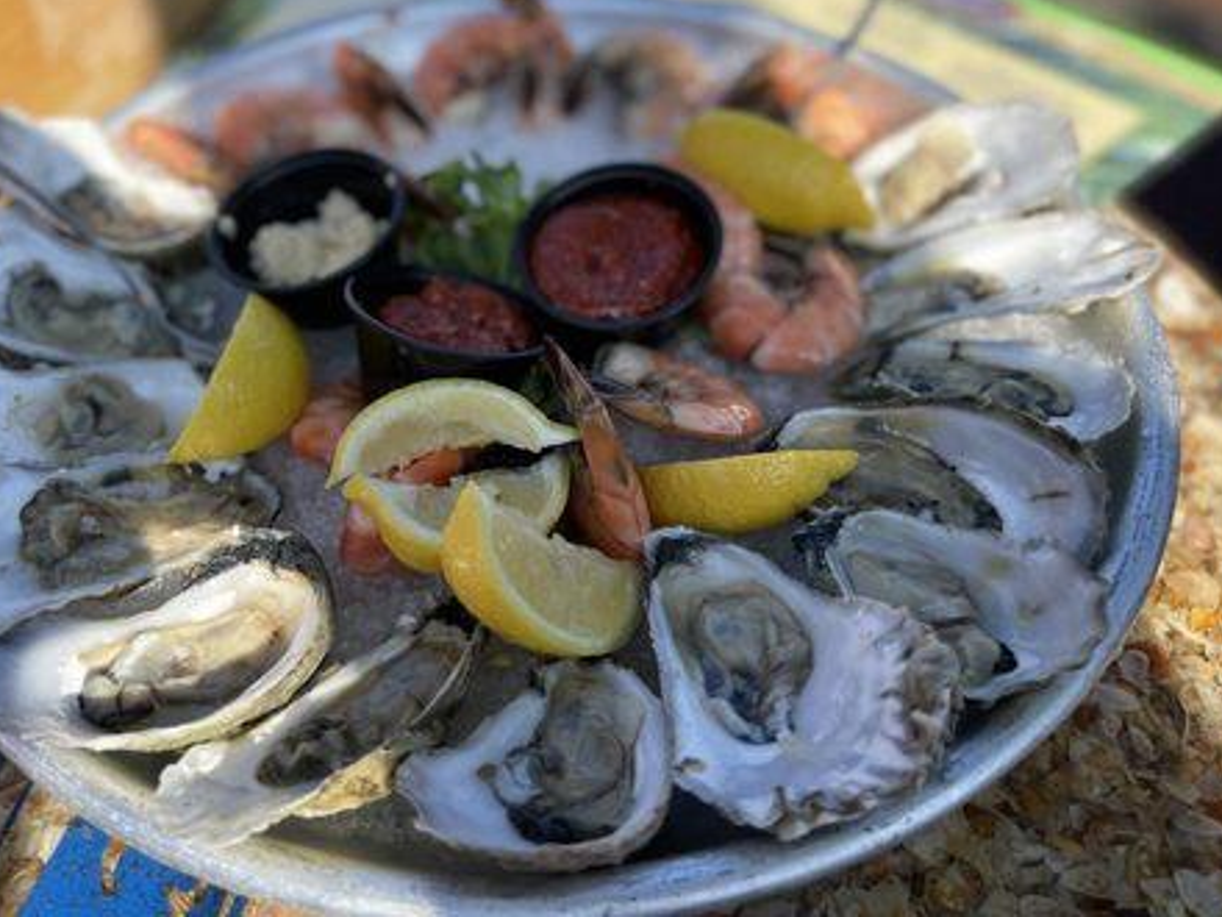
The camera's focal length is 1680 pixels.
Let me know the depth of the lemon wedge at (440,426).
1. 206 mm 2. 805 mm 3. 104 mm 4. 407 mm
4
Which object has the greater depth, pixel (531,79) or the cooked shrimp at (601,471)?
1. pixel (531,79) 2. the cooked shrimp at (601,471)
1
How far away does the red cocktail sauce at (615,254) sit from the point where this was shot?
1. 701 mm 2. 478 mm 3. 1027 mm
2
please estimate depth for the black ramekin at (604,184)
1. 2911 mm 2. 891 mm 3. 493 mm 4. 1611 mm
3
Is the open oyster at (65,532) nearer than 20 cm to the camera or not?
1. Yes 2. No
2
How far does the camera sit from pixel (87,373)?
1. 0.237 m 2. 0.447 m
2
